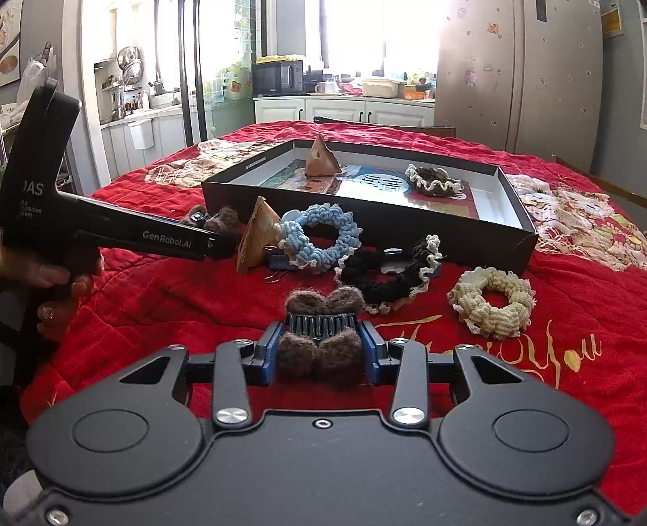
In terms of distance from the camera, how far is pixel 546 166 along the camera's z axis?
53.7cm

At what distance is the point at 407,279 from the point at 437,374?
9.5 centimetres

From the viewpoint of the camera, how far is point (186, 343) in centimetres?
16.3

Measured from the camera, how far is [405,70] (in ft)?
6.128

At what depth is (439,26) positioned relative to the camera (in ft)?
3.509

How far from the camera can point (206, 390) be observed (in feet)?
0.432

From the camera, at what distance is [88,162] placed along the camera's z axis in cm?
111.4

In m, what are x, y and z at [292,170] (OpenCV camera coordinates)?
(-0.042, -0.119, 0.417)

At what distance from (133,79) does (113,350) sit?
13.788 feet

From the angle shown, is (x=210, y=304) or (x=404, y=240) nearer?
(x=210, y=304)

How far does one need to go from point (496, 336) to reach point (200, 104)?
2.149 meters

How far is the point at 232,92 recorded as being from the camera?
2053 mm

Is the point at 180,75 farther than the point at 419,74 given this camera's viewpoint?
No

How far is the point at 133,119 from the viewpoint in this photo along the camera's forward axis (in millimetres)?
2527

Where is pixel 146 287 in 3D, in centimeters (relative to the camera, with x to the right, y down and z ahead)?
(-13.9, 2.6, 20.9)

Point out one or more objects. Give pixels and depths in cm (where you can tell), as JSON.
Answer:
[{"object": "cream scrunchie", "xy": [491, 302]}, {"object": "blue crocheted scrunchie", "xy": [320, 239]}, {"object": "microwave", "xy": [279, 78], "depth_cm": 193.9}, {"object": "pale frill", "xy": [388, 275]}]

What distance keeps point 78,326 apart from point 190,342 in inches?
4.07

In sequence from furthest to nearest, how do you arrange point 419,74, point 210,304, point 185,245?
point 419,74 > point 210,304 > point 185,245
